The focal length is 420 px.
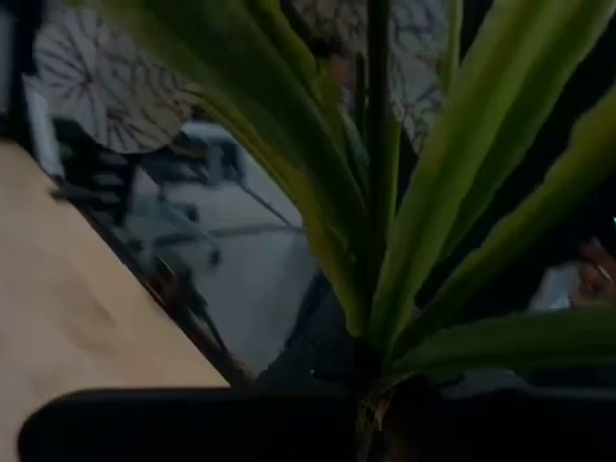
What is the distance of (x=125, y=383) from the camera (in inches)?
15.93

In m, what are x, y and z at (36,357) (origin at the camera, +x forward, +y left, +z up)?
(0.394, 0.250, -0.117)

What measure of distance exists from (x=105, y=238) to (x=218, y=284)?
1.561 metres

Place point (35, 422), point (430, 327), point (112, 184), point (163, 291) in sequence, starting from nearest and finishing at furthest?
point (35, 422) → point (430, 327) → point (163, 291) → point (112, 184)

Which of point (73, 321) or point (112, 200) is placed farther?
point (112, 200)

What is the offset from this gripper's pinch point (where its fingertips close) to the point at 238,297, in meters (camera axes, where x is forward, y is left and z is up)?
(1.986, 0.362, -0.310)

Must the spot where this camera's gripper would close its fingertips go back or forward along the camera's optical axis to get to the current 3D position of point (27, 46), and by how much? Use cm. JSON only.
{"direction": "forward", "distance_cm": 54.6}

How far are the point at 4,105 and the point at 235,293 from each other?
1.501 meters

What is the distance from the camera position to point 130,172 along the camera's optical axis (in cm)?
89.5

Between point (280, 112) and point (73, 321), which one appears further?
point (73, 321)

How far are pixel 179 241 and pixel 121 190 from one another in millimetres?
1446

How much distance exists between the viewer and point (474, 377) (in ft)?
0.195

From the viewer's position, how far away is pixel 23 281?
46.6 centimetres

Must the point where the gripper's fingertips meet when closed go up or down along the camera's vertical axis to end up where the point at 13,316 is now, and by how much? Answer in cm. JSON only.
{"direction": "down", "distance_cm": 6.4}

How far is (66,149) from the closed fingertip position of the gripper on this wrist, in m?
0.819

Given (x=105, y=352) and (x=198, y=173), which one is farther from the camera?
(x=198, y=173)

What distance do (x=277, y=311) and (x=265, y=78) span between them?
6.818 feet

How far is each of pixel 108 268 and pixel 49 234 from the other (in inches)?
3.64

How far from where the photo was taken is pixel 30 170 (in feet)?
2.158

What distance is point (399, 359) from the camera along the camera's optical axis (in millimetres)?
74

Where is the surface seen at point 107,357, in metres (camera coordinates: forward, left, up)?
(0.423, 0.199, -0.126)

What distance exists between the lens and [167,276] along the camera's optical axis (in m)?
0.496

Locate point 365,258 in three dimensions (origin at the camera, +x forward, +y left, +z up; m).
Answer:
(0.093, -0.013, -0.006)

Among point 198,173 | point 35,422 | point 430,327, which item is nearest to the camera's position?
point 35,422

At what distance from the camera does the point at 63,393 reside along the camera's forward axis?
37.3cm

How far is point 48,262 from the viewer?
0.505m

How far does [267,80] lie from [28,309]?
460 millimetres
